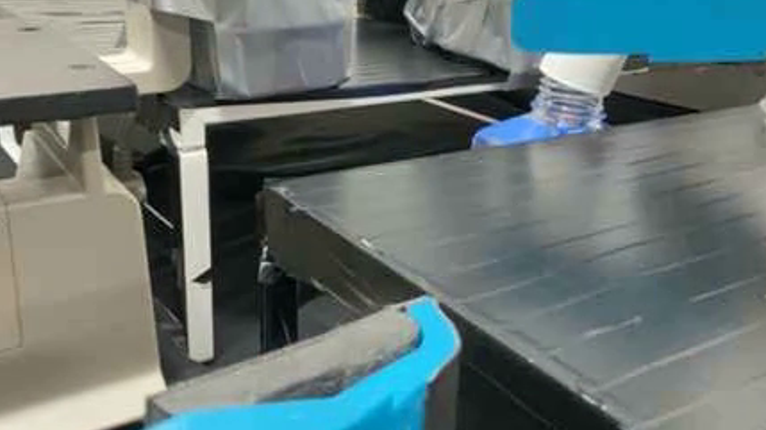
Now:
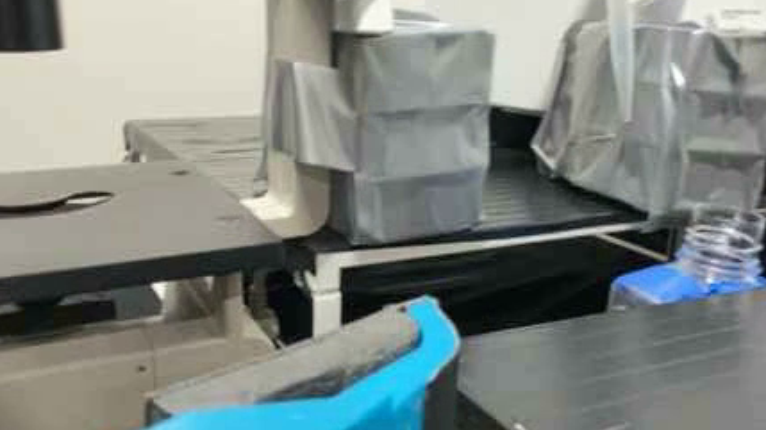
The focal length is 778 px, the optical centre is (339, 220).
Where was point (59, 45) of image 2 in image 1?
out of view
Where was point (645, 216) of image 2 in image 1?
[507, 75]
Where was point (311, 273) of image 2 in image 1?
[175, 131]
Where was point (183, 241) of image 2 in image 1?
[27, 86]
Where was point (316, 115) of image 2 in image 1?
out of view
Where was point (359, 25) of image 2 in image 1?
out of view
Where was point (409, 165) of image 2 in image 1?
[272, 16]
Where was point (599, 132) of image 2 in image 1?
out of view
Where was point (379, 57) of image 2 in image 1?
out of view
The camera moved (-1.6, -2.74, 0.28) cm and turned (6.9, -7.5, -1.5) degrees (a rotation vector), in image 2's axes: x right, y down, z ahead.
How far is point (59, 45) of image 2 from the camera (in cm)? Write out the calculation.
In image 1: out of view, so can't triangulate
Estimated depth ≈ 35.4 cm
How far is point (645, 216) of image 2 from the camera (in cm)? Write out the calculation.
In image 1: (507, 75)
Lens distortion: small
With the camera's turn undone = (507, 75) rotated by (-6.9, 7.5, 1.5) degrees = (617, 173)
Shift in y = 173 - 216 = -43 px
Pixels from centre = 173 - 220 = -47 px
Depth = (focal length · move down - pixels from centre · move ahead) / shift = (778 · (-2.74) - (-47) · 0.28) / (-43) = (-2131.72 - (-13.16)) / (-43) = -2118.56 / (-43) = 49.3 cm
